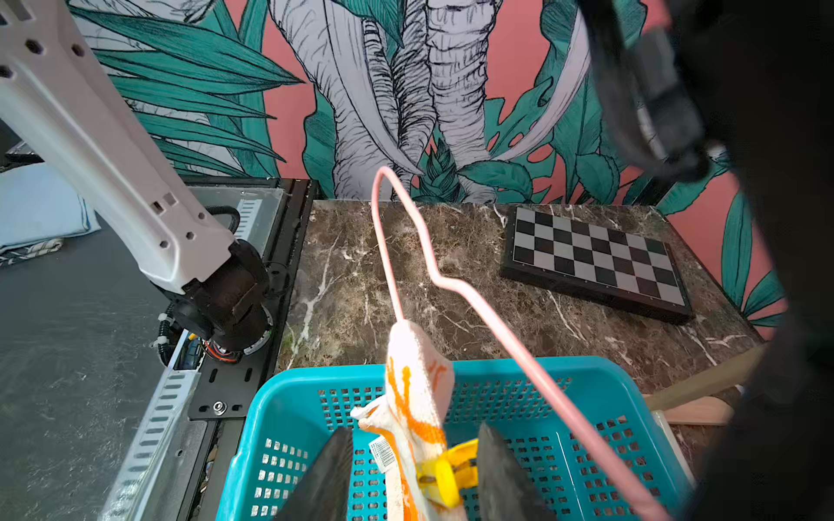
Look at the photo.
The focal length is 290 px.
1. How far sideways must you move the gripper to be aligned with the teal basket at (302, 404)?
10.5cm to the left
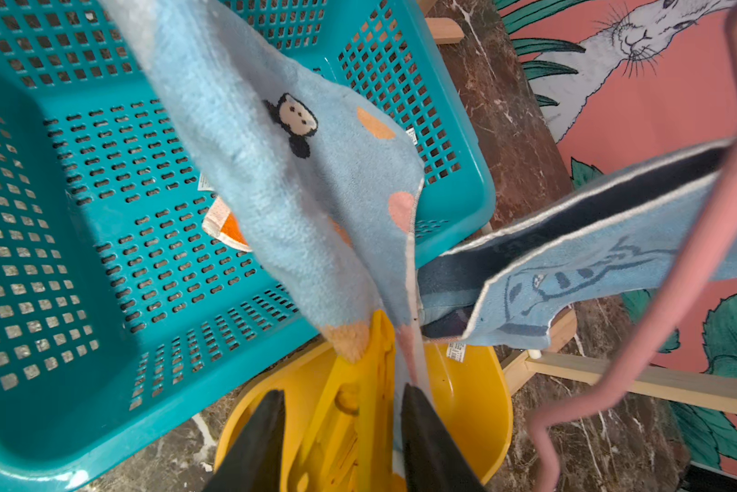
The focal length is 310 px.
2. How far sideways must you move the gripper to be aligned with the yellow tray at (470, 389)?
13.1cm to the right
